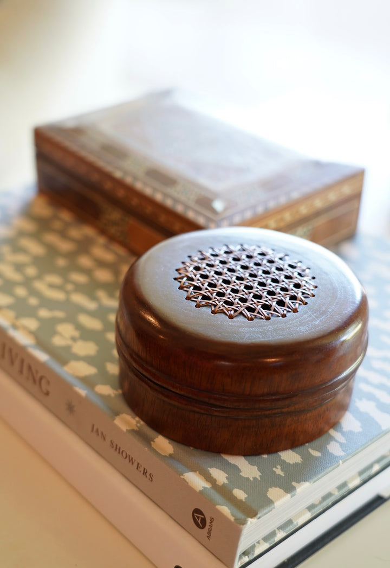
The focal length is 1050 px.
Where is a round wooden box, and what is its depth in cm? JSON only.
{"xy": [240, 339], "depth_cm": 48.3}
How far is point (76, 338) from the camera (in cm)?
59.8
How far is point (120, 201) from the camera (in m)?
0.687
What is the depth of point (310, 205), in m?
0.672
